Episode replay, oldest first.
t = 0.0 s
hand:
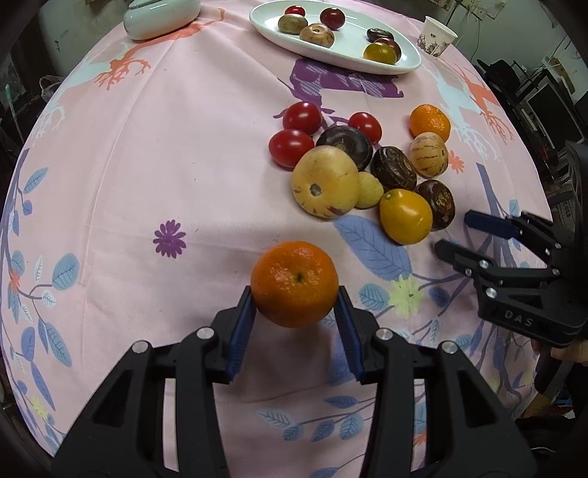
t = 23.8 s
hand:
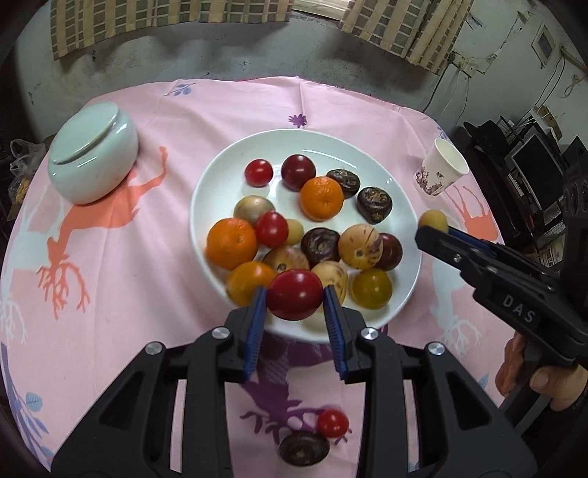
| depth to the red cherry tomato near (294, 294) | 4.7in |
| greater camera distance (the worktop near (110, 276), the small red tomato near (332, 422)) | the worktop |
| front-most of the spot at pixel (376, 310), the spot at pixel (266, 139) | the spot at pixel (376, 310) |
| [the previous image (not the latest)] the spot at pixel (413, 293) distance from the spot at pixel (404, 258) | 1.1in |
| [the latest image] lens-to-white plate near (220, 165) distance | 9.1in |
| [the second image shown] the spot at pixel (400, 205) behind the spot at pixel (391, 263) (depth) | 2.2in |
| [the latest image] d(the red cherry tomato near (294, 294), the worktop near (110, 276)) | 7.6in |
